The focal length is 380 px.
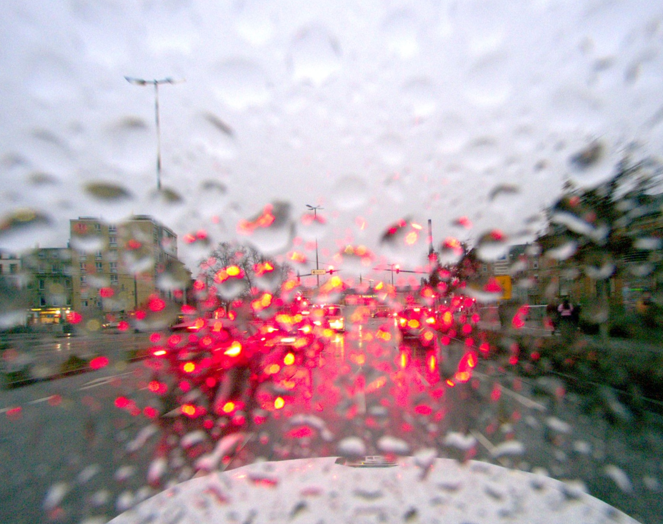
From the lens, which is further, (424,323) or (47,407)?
(424,323)

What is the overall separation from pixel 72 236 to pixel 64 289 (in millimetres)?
11053

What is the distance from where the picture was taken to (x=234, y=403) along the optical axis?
266 inches

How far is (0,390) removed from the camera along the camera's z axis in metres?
8.29

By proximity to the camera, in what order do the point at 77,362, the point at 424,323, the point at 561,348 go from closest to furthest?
the point at 561,348 < the point at 77,362 < the point at 424,323

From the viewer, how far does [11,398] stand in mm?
7510

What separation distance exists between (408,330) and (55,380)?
46.6 ft

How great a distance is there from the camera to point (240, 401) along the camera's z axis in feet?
22.2

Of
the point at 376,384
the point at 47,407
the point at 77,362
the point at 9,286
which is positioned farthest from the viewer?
the point at 9,286

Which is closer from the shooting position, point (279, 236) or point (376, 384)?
point (376, 384)

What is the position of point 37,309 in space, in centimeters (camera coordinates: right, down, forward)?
(-6008, 996, 8297)

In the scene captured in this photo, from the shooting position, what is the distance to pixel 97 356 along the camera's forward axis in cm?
1451

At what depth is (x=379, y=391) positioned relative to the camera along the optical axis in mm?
6990

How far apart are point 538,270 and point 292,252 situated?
94.1ft

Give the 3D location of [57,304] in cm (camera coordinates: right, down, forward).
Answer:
(-5656, 915, 8358)

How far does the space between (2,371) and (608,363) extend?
49.4 ft

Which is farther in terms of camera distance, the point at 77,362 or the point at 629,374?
the point at 77,362

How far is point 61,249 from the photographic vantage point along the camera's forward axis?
8522cm

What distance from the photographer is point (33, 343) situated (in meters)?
25.9

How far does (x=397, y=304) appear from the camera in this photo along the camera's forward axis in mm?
19231

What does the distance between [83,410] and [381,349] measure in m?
14.4

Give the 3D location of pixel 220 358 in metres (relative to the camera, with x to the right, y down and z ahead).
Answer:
(-1.99, 1.74, 6.93)

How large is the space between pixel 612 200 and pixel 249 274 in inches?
1377
